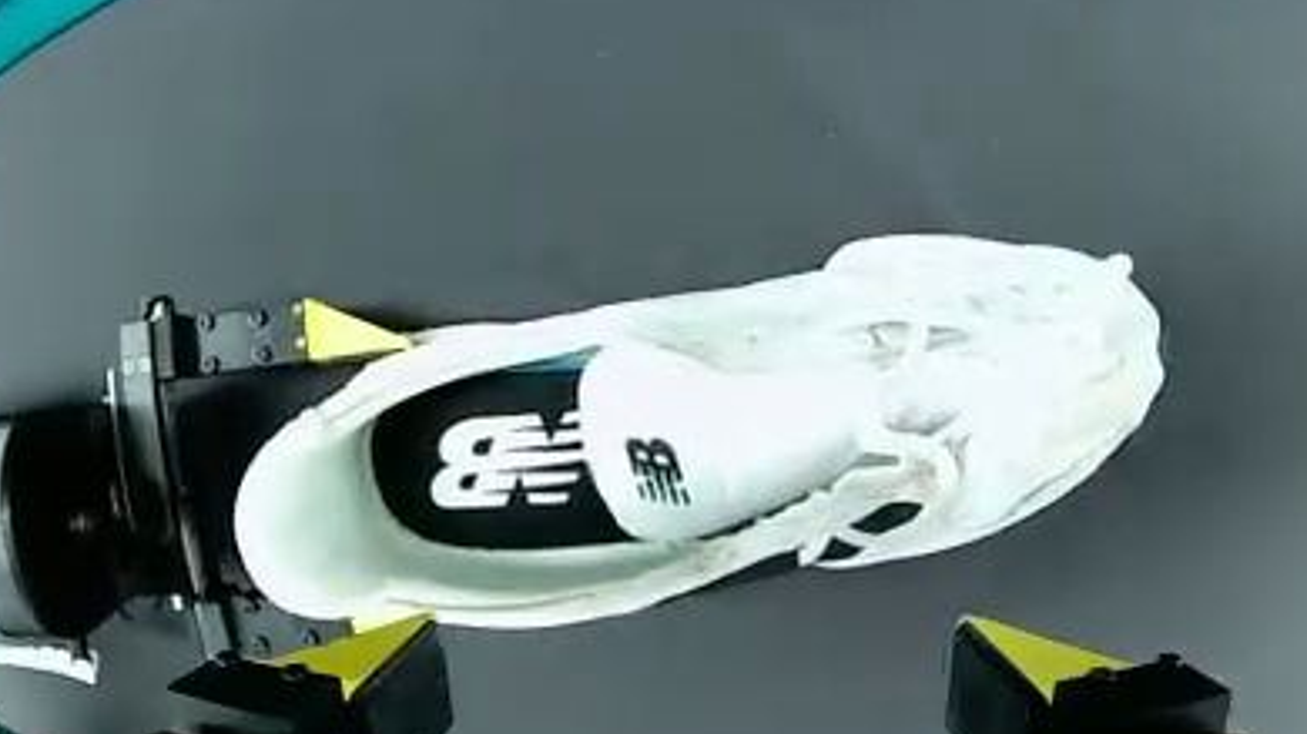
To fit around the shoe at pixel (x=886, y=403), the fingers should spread 2.8 inches.
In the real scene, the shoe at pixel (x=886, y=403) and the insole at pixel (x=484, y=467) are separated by 4.8 inches, point to point.
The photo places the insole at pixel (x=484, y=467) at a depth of 8.3 inches.
